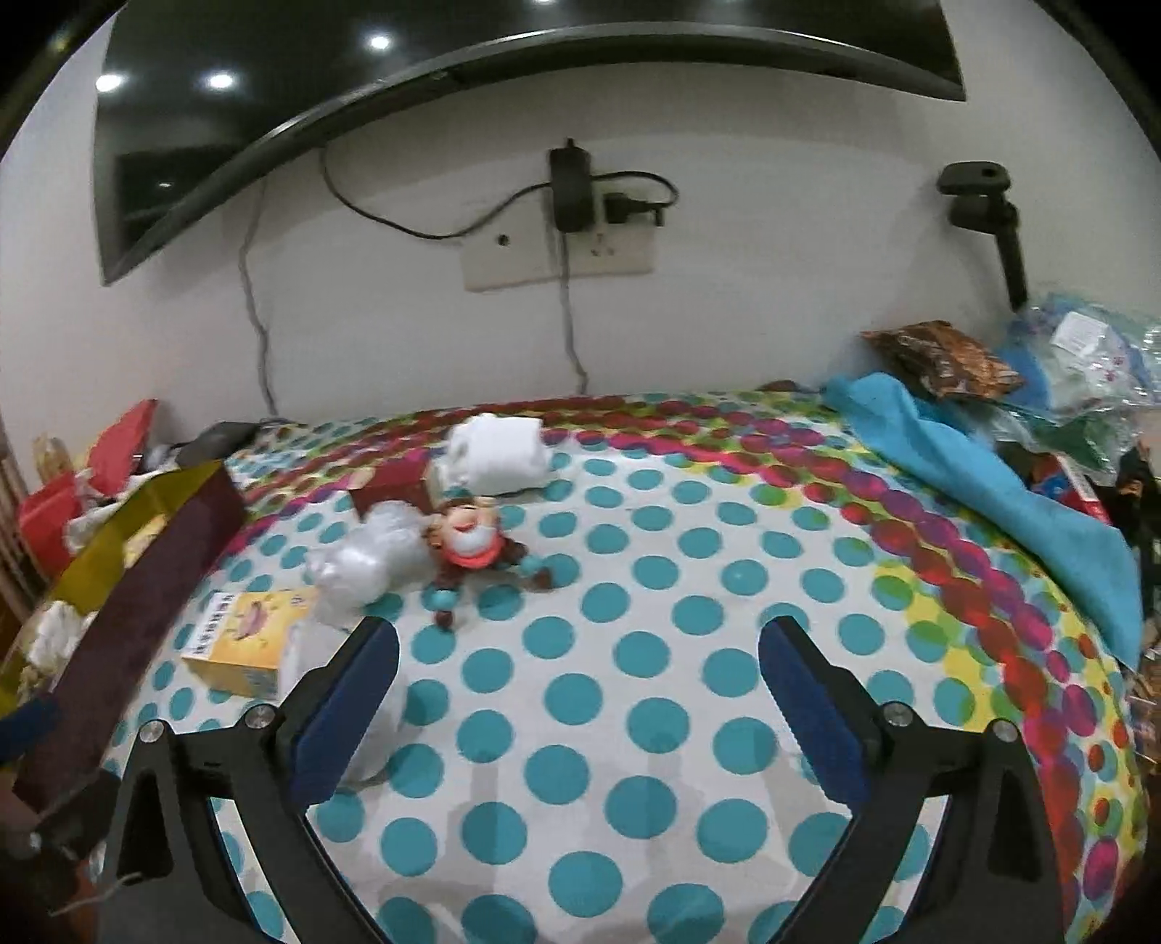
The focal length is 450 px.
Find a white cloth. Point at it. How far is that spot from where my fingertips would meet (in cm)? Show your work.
Where the fingertips would meet: pixel (582, 616), depth ≈ 12.9 cm
White cloth: pixel (493, 454), depth ≈ 27.6 cm
Ahead = object depth - fingertip depth = 27.6 - 12.9 = 14.7 cm
Right of the fingertips ≈ -5.5 cm
Down from the fingertips ≈ -6.1 cm
Straight-line distance = sqrt(ahead^2 + right^2 + down^2) = sqrt(14.7^2 + (-5.5)^2 + (-6.1)^2) = 16.8 cm
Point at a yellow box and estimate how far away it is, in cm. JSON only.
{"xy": [236, 647], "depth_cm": 16.1}
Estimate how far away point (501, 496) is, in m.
0.298
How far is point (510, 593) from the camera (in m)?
0.222
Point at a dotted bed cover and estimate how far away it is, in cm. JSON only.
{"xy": [590, 772], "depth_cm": 13.9}
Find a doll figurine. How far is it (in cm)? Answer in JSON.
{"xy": [465, 539], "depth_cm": 19.9}
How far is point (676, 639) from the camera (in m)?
0.186
